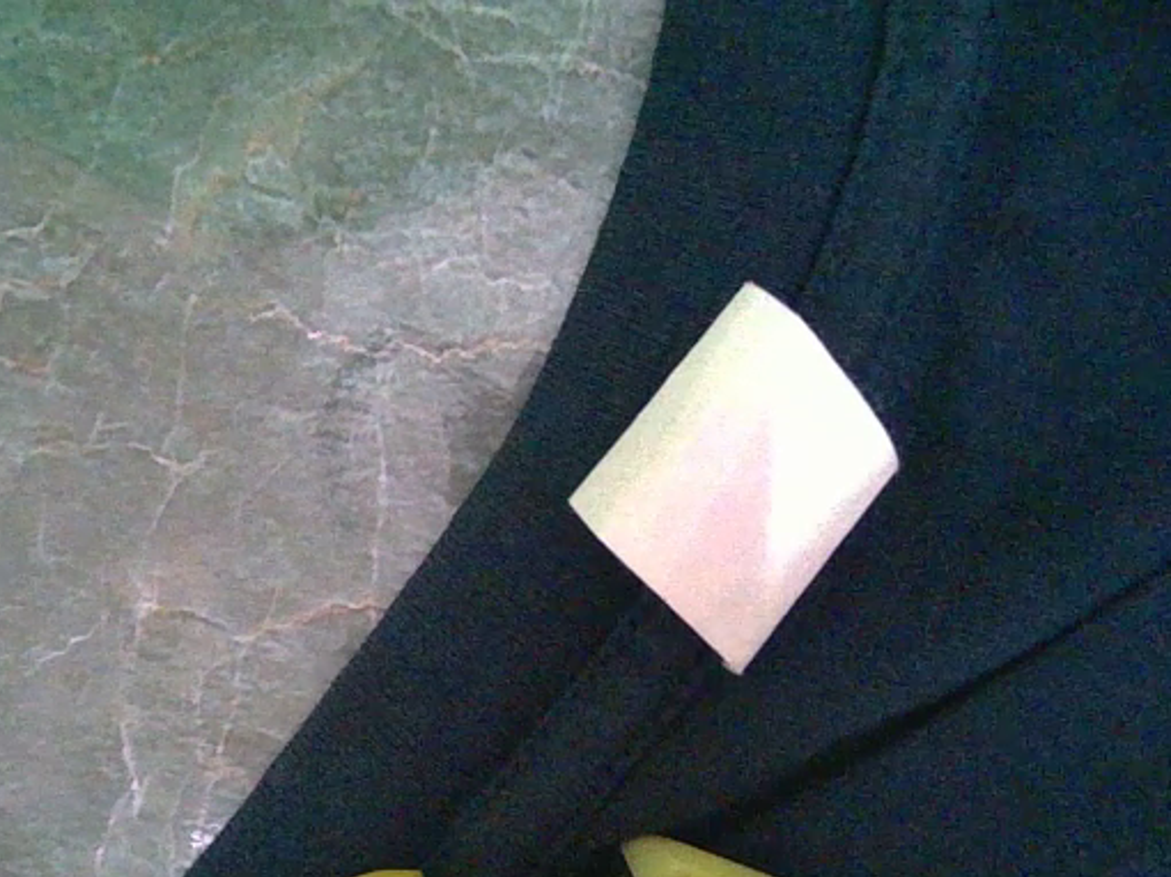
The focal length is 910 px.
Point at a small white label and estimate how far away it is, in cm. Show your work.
Location: (735, 483)
Edges: (653, 588), (835, 363)
Span in the image = sqrt((835 - 653)^2 + (588 - 363)^2) = 289 px
Actual span: about 2.5 cm
Distance = focal length * actual span / span in the image = 910 * 2.5 / 289 = 7.9 cm
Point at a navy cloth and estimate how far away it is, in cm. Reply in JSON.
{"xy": [981, 740], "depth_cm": 8.6}
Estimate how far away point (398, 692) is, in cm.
9.0
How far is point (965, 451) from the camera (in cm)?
8.5
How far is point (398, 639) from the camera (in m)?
0.09
